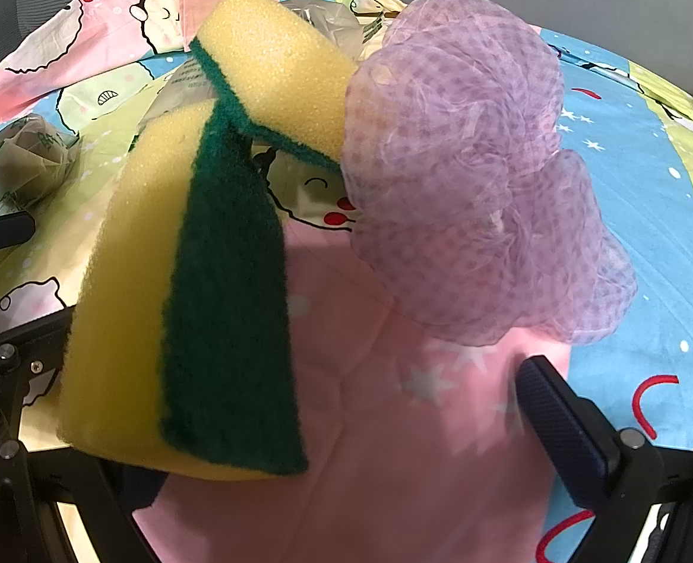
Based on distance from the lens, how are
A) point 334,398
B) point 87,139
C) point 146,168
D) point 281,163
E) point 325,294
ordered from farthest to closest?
point 87,139, point 281,163, point 325,294, point 334,398, point 146,168

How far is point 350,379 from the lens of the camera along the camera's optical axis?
0.355 ft

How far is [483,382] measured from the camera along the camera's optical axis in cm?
10.5

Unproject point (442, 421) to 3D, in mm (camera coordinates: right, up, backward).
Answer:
(28, -41, -99)

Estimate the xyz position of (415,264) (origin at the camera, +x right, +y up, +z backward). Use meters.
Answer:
(0.017, 0.004, -0.091)

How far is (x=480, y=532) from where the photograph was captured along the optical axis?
79 mm

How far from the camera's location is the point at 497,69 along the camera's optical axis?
7.8 cm

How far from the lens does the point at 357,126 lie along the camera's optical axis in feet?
0.26

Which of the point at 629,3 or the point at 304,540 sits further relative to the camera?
the point at 629,3

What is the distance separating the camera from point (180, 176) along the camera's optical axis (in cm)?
6.9

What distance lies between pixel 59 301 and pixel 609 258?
218mm

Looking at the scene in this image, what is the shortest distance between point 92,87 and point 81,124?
50mm

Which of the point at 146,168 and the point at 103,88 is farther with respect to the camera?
the point at 103,88

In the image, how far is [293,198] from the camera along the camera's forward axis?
6.11 inches

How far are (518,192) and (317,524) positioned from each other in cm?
10.6

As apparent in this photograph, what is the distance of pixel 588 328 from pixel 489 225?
5.2cm

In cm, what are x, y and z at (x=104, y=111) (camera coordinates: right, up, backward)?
(-23.8, 15.8, -26.8)

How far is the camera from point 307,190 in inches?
6.18

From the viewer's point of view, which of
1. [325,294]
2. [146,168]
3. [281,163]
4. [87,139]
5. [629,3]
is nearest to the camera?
[146,168]

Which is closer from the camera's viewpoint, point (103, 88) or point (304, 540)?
point (304, 540)

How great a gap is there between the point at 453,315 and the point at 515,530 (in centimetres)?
6.7

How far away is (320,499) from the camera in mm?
88

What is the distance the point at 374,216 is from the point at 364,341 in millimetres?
45
